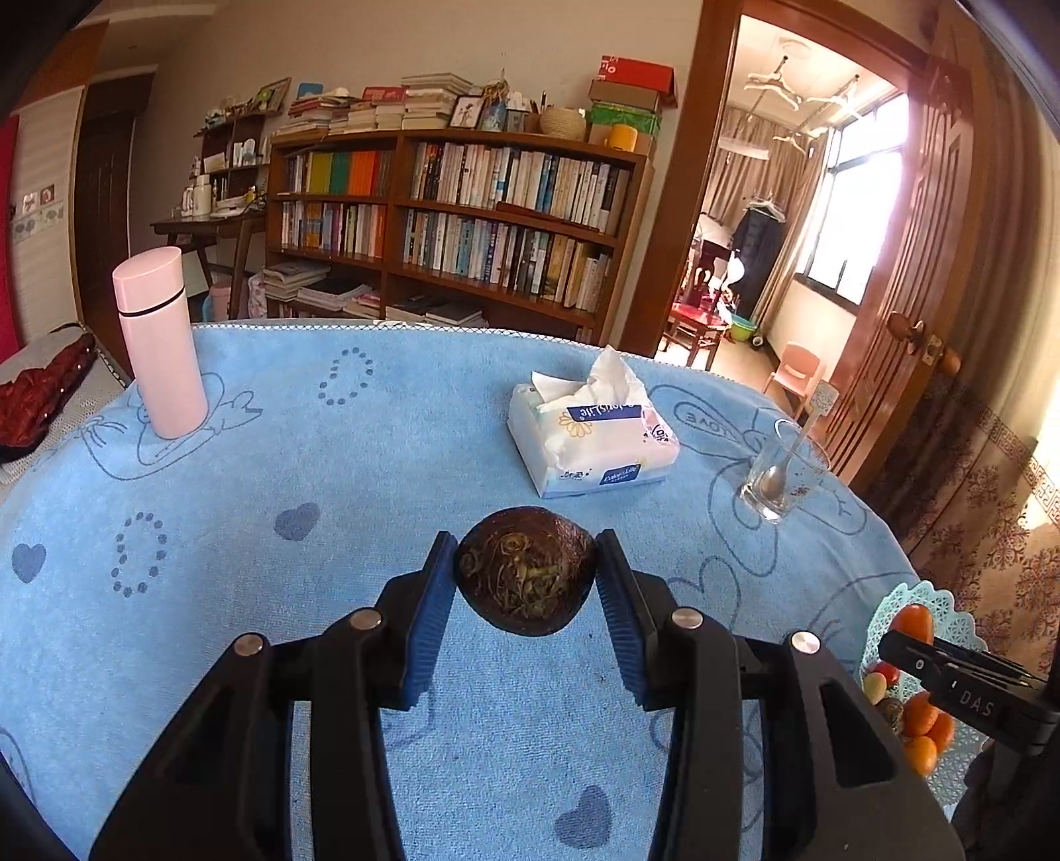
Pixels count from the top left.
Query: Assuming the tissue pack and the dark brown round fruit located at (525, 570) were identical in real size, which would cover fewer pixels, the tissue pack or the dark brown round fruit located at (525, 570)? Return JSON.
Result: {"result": "the tissue pack"}
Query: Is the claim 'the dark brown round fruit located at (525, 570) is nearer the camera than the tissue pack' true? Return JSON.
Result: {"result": "yes"}
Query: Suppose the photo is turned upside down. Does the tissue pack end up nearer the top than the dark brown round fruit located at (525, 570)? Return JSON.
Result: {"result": "no"}
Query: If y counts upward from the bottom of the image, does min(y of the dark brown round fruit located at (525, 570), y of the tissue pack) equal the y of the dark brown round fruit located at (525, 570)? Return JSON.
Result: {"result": "yes"}
